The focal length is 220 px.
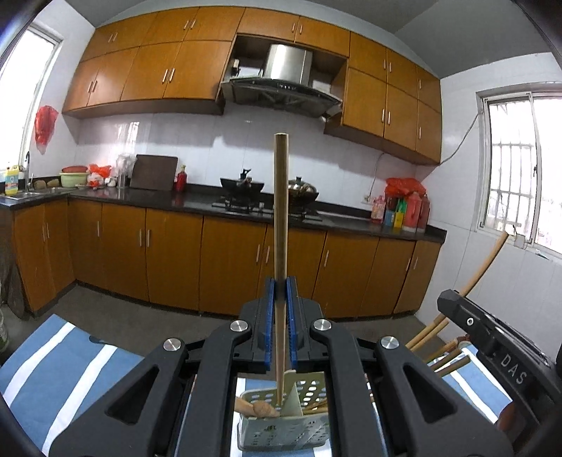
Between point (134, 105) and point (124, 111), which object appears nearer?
point (134, 105)

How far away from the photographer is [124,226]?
1.145m

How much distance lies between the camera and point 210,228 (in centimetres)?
124.7

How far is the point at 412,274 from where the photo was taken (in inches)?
61.67

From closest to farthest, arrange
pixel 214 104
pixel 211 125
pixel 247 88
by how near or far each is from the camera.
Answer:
pixel 247 88 → pixel 214 104 → pixel 211 125

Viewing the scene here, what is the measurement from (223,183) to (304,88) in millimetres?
864

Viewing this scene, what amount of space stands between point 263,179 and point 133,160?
118.6 cm

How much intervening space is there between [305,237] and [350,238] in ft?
1.033

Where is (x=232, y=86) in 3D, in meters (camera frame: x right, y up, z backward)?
(-0.332, 0.987, -1.250)

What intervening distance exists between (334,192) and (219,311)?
1.388 metres

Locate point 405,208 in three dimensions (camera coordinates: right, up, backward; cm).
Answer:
(115.4, 17.9, -175.8)

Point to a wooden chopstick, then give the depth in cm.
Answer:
(281,211), 10.6 cm

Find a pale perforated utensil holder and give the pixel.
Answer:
(281,436)

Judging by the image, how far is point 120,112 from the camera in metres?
1.364

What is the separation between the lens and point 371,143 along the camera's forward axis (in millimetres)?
1738

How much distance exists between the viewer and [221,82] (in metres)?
1.212

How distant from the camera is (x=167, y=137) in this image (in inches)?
62.52

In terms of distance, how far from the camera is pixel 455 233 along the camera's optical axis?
4.702 feet

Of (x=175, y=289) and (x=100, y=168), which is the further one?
(x=100, y=168)
